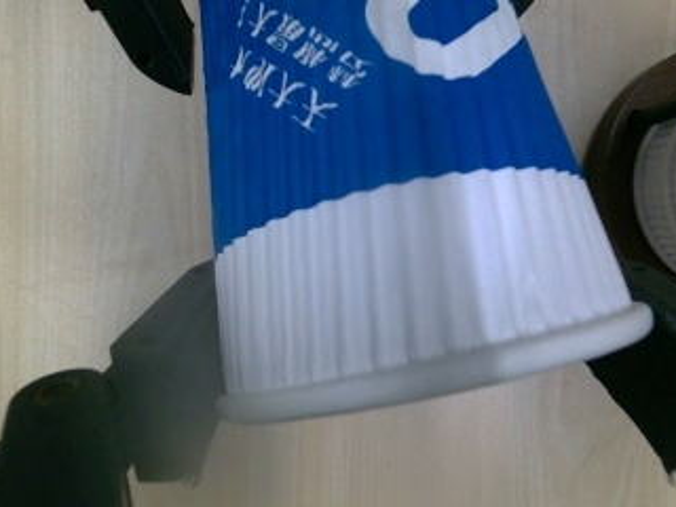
Can the camera see the cup wall right now? -> Yes
Can you tell if the spot at pixel x=9, y=298 is closer to the camera than the spot at pixel x=161, y=332? -> No
